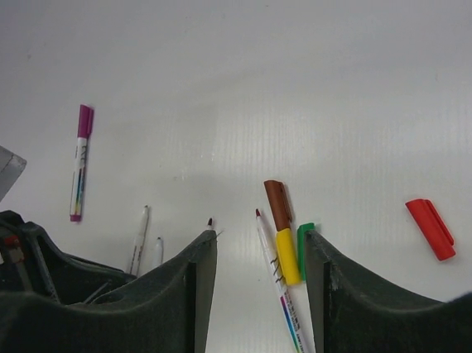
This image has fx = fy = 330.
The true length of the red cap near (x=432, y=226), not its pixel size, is 1.6 inches.
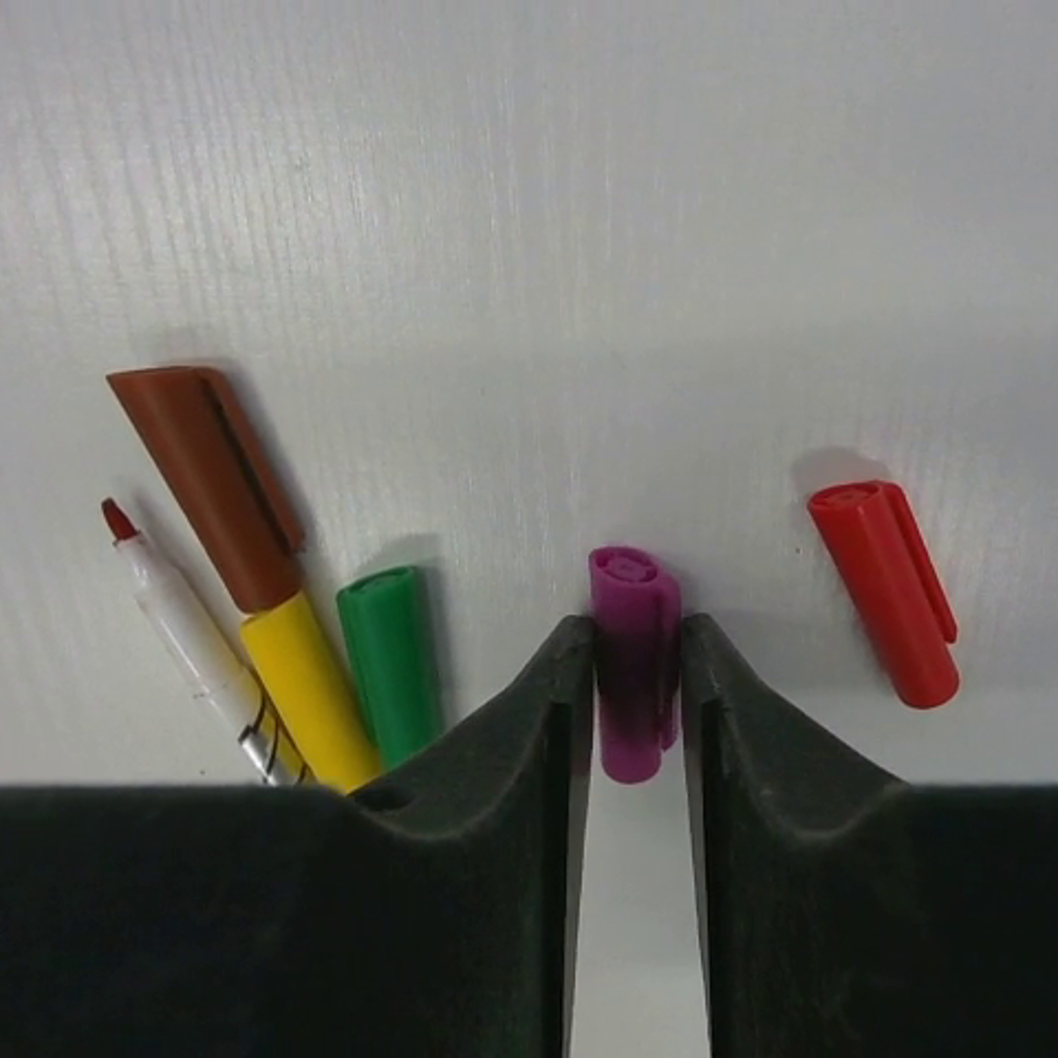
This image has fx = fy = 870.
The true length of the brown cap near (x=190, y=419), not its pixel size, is 1.6 inches.
